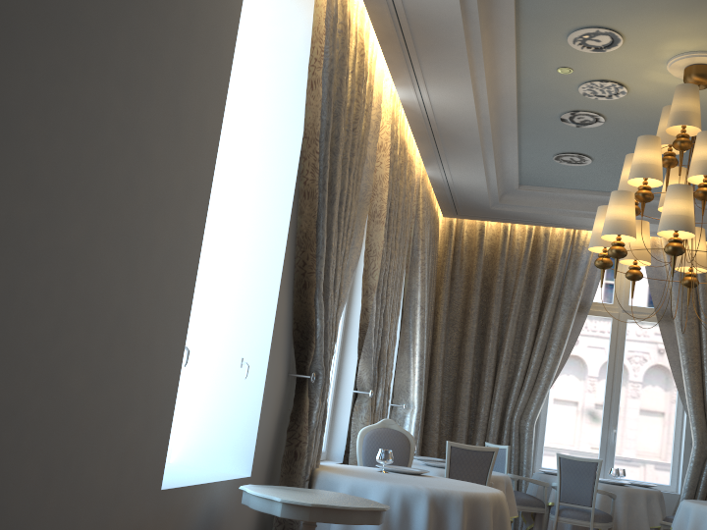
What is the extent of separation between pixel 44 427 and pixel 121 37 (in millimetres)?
1452

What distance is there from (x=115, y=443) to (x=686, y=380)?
9.01 metres

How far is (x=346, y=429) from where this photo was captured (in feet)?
26.8

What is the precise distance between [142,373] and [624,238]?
4.10 meters

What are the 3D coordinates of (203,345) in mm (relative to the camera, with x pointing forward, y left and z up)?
(5614, 959, -520)

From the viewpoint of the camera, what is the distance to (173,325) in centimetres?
403

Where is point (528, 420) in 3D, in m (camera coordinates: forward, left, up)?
(11.13, -2.26, -2.01)

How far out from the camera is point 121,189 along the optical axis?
3.42 metres

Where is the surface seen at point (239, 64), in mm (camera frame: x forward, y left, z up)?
(5951, 771, 1355)

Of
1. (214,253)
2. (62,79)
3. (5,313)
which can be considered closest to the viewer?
(5,313)

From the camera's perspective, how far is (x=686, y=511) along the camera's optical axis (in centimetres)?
807

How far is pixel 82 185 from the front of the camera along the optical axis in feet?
10.3

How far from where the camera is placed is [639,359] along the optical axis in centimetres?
1774

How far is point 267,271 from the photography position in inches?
222

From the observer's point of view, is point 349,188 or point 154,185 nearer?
point 154,185

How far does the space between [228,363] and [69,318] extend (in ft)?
8.09

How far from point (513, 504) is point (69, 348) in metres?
6.20

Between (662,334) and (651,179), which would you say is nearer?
(651,179)

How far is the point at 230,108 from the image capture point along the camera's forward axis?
5.90 metres

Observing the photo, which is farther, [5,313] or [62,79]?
[62,79]

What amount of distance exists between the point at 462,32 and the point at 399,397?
5.38 m

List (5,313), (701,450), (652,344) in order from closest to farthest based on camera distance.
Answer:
(5,313) → (701,450) → (652,344)

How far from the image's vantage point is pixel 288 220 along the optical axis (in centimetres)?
567
